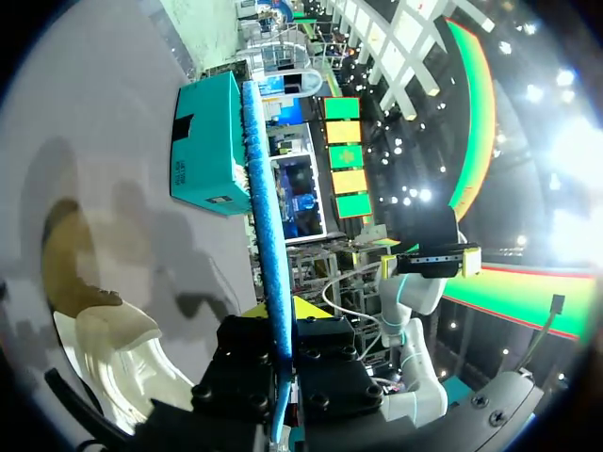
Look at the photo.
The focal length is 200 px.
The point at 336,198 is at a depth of 270.3 inches.
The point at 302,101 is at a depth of 248.5 inches.
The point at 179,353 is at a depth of 10.1 inches.
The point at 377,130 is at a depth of 243.7 inches.
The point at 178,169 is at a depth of 13.5 inches.
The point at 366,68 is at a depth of 208.6 inches.
